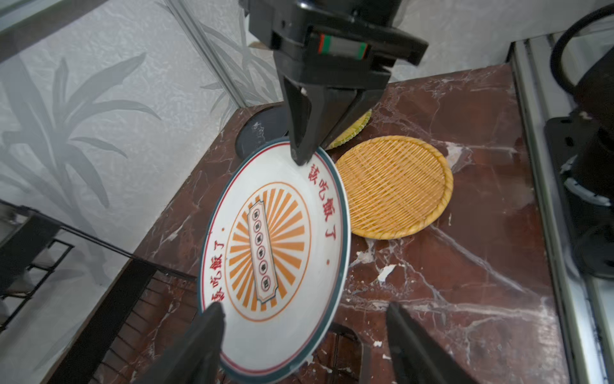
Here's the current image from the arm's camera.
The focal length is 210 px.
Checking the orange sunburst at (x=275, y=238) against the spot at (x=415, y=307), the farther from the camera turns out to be the spot at (x=415, y=307).
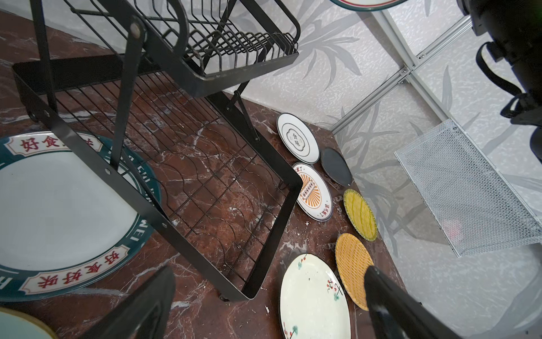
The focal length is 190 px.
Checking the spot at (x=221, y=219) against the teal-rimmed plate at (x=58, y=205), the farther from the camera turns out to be the spot at (x=221, y=219).
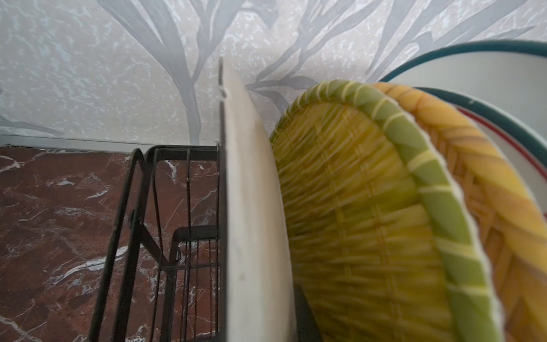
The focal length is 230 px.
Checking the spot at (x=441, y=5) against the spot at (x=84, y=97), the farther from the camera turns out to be the spot at (x=84, y=97).
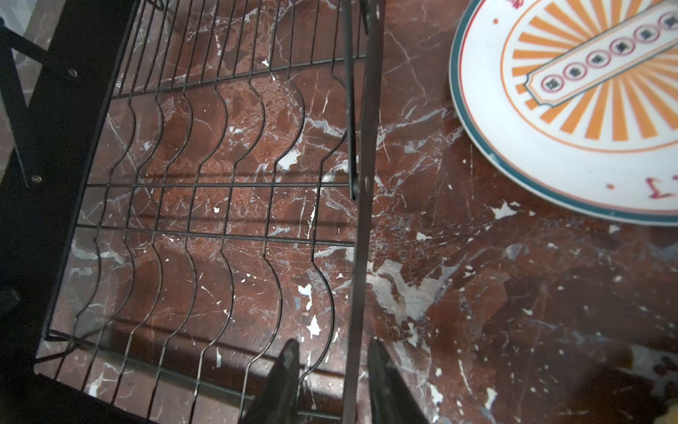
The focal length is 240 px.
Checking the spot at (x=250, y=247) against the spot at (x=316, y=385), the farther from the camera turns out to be the spot at (x=250, y=247).
